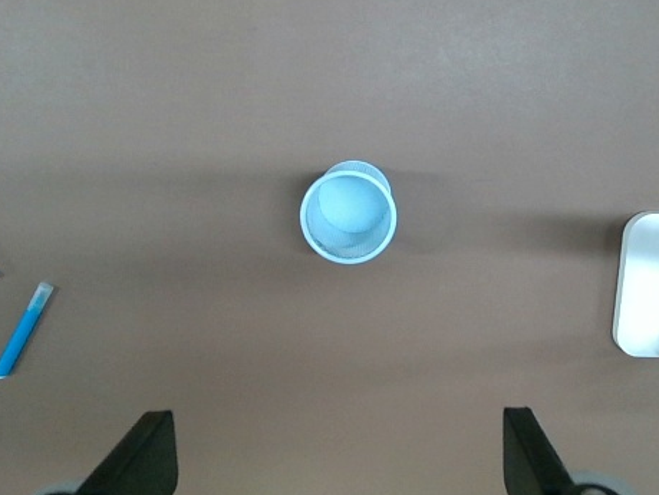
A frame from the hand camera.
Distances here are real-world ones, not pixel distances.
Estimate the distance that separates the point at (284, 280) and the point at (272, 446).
21.5 centimeters
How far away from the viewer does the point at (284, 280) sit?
63.8 centimeters
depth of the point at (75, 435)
71.7 centimeters
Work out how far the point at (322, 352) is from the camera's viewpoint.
65.8 centimeters
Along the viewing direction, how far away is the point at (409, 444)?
68.0 centimeters
